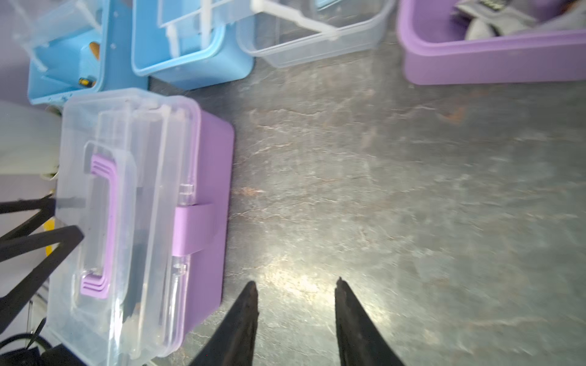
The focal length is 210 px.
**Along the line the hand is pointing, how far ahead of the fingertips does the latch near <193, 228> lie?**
Close to 10.7 centimetres.

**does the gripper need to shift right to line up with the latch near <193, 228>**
no

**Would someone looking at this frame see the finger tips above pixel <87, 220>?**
No.

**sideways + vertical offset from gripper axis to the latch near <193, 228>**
Move the gripper 10.6 centimetres to the left and 5.2 centimetres down.

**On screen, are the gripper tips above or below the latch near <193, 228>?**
The gripper tips appear below the latch near <193, 228> in the picture.

